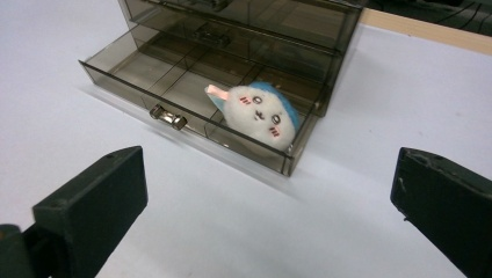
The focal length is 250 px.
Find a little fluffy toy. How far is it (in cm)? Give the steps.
Pixel: (259, 111)
Endpoints: (208, 86), (297, 128)
Apparent size = √((297 − 208)² + (128 − 86)²) = 98 px
True size ≈ 8.0 cm
Distance from the camera = focal length × true size / apparent size = 250 × 8.0 / 98 = 20.4 cm
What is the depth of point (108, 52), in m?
0.263
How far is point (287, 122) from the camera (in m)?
0.195
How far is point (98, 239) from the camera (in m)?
0.065
